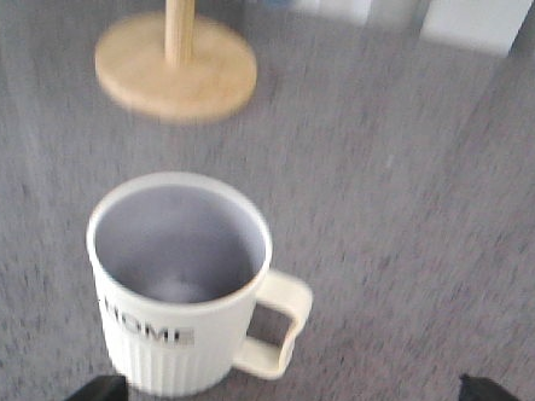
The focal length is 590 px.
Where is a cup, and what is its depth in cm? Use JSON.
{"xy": [166, 214], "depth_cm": 31.6}
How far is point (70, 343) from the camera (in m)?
0.338
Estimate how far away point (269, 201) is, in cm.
43.3
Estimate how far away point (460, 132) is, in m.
0.528
